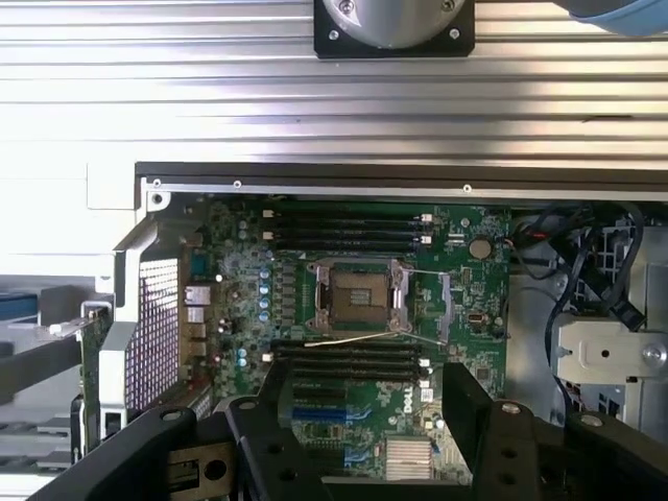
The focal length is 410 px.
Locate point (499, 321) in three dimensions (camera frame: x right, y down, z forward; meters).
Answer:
(0.159, 0.064, 0.392)

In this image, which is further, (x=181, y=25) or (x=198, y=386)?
(x=181, y=25)

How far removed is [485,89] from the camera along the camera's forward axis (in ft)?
1.34

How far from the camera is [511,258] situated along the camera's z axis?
0.40 meters

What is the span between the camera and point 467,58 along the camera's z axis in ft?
1.34

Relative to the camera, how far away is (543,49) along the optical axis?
0.41 m

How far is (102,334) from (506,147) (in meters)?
0.43

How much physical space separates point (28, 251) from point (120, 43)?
24.1cm

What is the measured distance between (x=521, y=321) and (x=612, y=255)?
0.10 metres

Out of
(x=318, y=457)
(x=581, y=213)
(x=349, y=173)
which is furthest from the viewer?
(x=318, y=457)

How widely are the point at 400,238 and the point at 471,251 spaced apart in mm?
68

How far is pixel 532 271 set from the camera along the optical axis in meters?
0.40

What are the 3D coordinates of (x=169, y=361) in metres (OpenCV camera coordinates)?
(-0.140, 0.091, 0.350)

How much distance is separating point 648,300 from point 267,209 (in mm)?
321

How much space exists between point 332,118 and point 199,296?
0.716ft

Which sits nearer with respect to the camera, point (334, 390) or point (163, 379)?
point (163, 379)

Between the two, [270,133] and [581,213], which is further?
[270,133]

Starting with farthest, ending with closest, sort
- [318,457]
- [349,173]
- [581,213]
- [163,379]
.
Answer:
[318,457], [581,213], [163,379], [349,173]

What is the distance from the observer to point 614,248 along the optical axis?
1.086 feet

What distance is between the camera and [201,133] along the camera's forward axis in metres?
0.42

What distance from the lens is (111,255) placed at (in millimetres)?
268

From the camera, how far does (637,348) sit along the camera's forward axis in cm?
30.8

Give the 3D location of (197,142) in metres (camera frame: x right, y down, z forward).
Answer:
(-0.140, -0.117, 0.423)
